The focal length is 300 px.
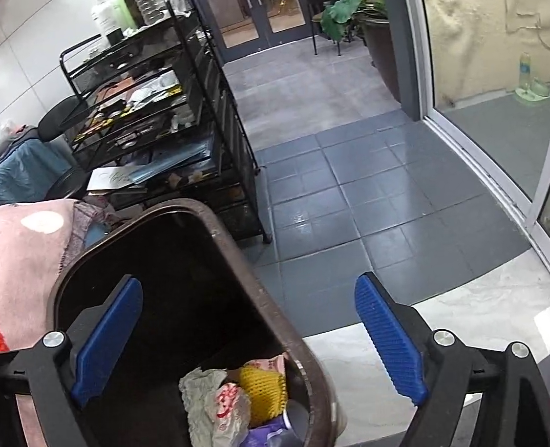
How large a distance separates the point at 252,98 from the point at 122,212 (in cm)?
197.7

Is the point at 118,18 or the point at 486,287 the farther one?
the point at 486,287

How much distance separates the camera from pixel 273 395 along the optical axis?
35.7cm

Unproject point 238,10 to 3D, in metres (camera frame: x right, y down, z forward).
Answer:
(-0.440, -2.878, 3.320)

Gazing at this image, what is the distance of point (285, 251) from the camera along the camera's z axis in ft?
3.47

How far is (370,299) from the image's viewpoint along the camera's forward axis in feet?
0.34

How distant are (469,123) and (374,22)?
0.76 m

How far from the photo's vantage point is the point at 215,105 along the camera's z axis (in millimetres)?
755

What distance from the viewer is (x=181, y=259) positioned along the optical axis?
1.126ft

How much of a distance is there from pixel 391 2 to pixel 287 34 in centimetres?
305.7

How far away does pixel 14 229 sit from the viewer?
0.29 metres

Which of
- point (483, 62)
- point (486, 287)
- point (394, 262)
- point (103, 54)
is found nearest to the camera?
point (103, 54)

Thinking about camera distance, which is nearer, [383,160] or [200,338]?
[200,338]

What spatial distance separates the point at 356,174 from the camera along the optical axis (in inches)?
48.69

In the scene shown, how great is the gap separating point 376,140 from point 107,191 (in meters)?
1.19

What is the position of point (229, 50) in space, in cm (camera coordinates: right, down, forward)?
(-59.2, -239.4, 363.9)

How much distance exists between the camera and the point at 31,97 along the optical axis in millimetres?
984

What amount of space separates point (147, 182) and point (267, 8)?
384.8 centimetres

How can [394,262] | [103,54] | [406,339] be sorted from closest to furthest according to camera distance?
[406,339] < [103,54] < [394,262]

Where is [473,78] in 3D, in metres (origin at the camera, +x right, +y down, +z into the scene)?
(1.023, -0.688, 1.139)

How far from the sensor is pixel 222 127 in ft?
2.63

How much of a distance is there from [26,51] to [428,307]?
1837mm

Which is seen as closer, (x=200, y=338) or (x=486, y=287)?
(x=200, y=338)
